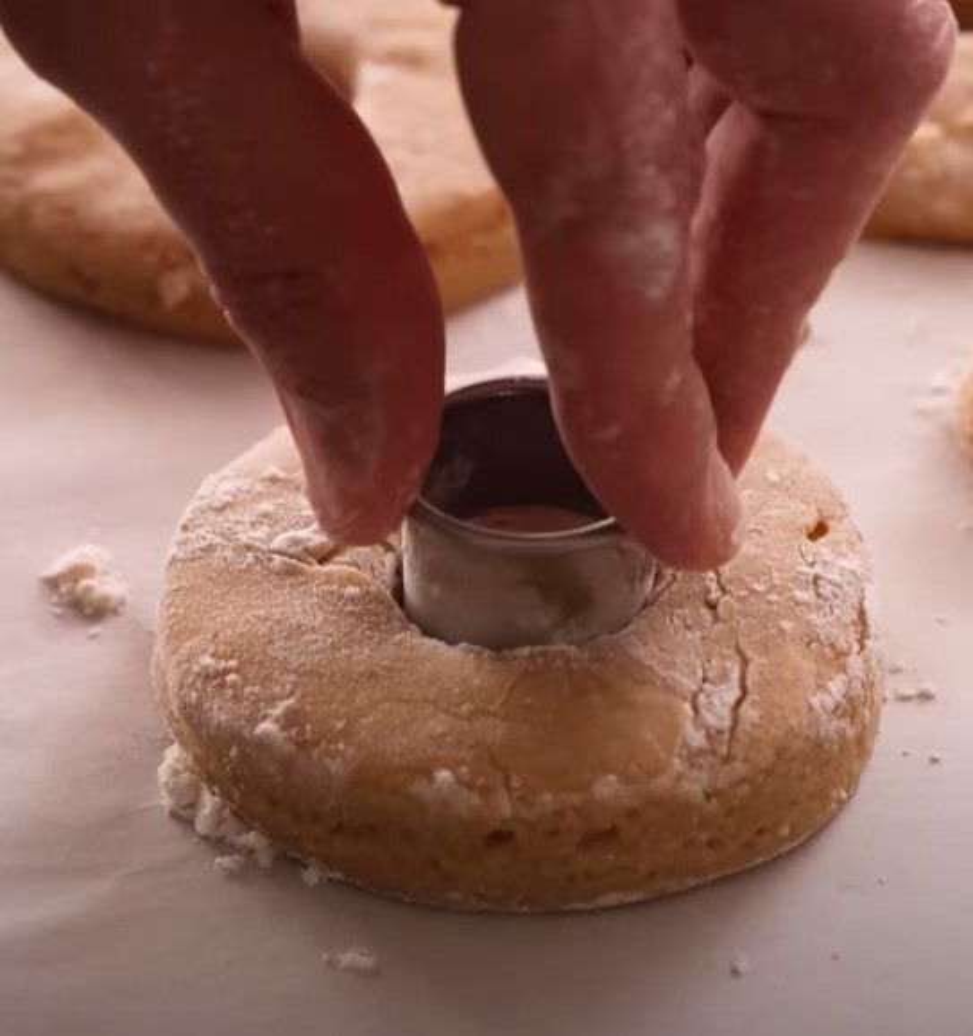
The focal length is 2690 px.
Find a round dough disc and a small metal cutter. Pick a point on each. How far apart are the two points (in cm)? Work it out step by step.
Round dough disc: at (520, 721), depth ≈ 27.6 cm
Small metal cutter: at (513, 533), depth ≈ 28.7 cm
Difference across the image ≈ 1.9 cm
Depth difference = 28.7 - 27.6 = 1.1 cm
Distance = √(difference across the image² + depth difference²) = √(1.9² + 1.1²) = 2.2 cm
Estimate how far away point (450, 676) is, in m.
0.280
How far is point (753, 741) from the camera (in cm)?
27.8
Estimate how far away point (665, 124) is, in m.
0.230
